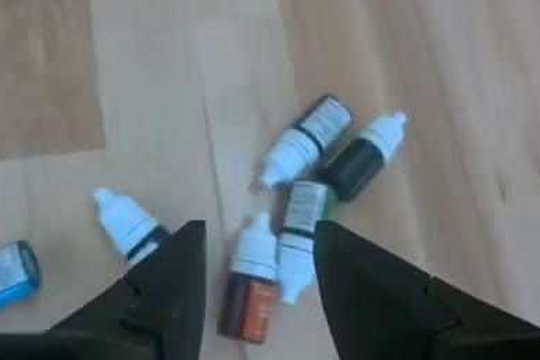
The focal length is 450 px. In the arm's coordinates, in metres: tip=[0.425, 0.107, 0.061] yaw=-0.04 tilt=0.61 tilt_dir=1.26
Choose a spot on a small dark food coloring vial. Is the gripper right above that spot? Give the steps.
Small dark food coloring vial: pixel (249, 298)
Where the gripper would land: (209, 247)
Gap right in the image ≈ 0.012 m
Gap up in the image ≈ -0.019 m
Image right, in the arm's axes = (cos(yaw), sin(yaw)) = (cos(-0.04), sin(-0.04)) = (0.999, -0.040)
Image up, in the arm's axes = (-sin(yaw), cos(yaw)) = (0.040, 0.999)
Move = gap right * image right + gap up * image up = 0.012 * (0.999, -0.040) + (-0.019) * (0.040, 0.999) = (0.011, -0.019) m
Goal = tip + move = (0.425, 0.107) + (0.011, -0.019) = (0.436, 0.088) m
Length of the move = sqrt(0.011^2 + (-0.019)^2) = 0.022 m
Lined up (within 0.02 m)? 0.022 >= 0.02, so no
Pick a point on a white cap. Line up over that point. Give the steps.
White cap: pixel (385, 131)
Where the gripper would land: (209, 247)
Gap right in the image ≈ 0.074 m
Gap up in the image ≈ 0.049 m
Image right, in the arm's axes = (cos(yaw), sin(yaw)) = (cos(-0.04), sin(-0.04)) = (0.999, -0.040)
Image up, in the arm's axes = (-sin(yaw), cos(yaw)) = (0.040, 0.999)
Move = gap right * image right + gap up * image up = 0.074 * (0.999, -0.040) + 0.049 * (0.040, 0.999) = (0.076, 0.046) m
Goal = tip + move = (0.425, 0.107) + (0.076, 0.046) = (0.501, 0.153) m
Length of the move = sqrt(0.076^2 + 0.046^2) = 0.089 m
Lined up already (within 0.02 m)? 0.089 >= 0.02, so no
